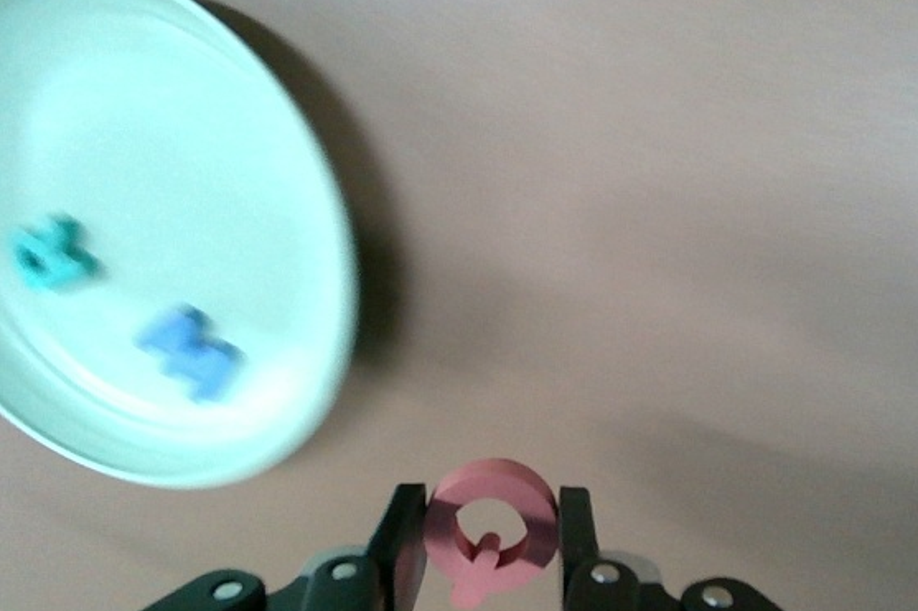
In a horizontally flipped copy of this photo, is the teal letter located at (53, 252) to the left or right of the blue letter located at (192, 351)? right
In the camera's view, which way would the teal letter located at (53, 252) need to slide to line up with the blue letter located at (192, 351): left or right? right
